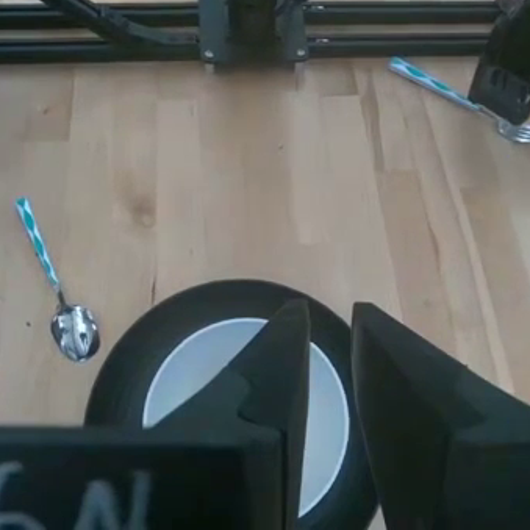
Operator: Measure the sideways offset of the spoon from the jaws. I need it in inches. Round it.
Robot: The TCP must translate sideways to align with the spoon, by 8 inches to the left.
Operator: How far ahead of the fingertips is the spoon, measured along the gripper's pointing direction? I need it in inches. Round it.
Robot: The forward distance from the fingertips along the gripper's pointing direction to the spoon is 12 inches.
